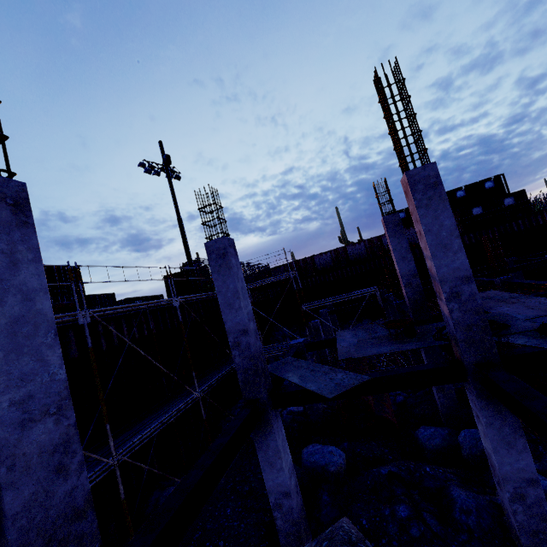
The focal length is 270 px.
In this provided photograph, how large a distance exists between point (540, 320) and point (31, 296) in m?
9.85

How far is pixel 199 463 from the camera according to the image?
14.9ft

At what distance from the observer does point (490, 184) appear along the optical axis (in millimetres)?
30328

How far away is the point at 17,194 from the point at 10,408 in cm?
198

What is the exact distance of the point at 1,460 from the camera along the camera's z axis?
2076mm

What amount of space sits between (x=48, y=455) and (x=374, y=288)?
13.3m

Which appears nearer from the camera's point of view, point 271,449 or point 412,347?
point 271,449

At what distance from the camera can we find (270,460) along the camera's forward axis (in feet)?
22.0

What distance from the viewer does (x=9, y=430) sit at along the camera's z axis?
7.11ft

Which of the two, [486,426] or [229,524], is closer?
[486,426]

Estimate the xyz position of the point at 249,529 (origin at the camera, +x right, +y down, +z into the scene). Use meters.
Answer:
(-0.62, 6.80, 7.27)

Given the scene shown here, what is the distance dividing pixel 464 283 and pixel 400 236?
5.26 metres

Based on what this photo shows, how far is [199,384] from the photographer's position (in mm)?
12320

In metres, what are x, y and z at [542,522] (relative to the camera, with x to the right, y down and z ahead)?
(5.07, 4.70, 5.16)

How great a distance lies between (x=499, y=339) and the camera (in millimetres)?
6270

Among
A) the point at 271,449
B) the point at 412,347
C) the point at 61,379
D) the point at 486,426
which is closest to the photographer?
the point at 61,379

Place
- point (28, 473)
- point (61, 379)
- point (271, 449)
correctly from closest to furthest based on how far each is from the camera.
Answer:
point (28, 473)
point (61, 379)
point (271, 449)

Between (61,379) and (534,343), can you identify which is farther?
(534,343)

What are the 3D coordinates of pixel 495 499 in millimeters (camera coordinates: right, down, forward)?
(5781, 5892, 7129)

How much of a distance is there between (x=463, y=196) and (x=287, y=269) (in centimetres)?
2175

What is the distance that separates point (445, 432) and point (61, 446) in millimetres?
11637

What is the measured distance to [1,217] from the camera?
2514mm

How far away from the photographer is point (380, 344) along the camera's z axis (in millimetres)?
8258
